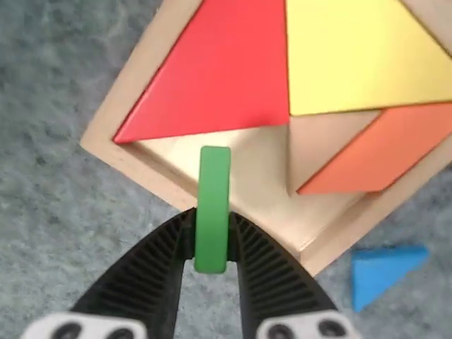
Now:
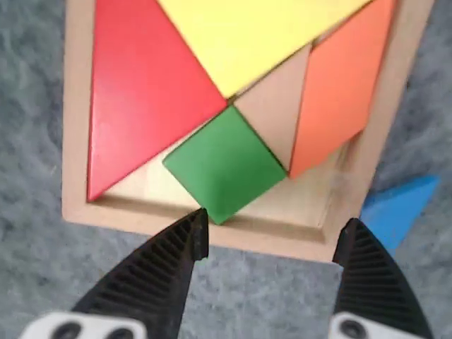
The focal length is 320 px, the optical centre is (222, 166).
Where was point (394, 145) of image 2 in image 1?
[416, 211]
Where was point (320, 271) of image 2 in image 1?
hidden
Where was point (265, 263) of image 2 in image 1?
hidden
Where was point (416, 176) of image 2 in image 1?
[420, 241]
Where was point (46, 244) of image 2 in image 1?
[72, 188]
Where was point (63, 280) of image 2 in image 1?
[75, 225]
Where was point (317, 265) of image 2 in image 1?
hidden
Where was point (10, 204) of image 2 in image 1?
[52, 140]
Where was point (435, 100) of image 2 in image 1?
out of view
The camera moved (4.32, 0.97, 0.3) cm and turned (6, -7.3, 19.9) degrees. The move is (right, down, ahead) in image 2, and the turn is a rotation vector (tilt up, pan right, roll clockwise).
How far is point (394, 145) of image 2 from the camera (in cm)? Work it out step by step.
In image 1: (416, 211)
Lens distortion: small
Corrected for the turn = (416, 211) rotated by (-6, 7.3, -19.9) degrees = (489, 167)
Parallax in x = 489 - 394 = 95 px
Pixels from centre = 489 - 222 = 267 px
Depth = (focal length · move right - pixels from centre · move ahead) / parallax = (320 · 4.32 - 267 · 0.3) / 95 = (1382.4 - 80.1) / 95 = 1302.3 / 95 = 13.7 cm
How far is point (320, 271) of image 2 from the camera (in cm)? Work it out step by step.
In image 1: hidden, so can't triangulate
Depth ≈ 15.9 cm
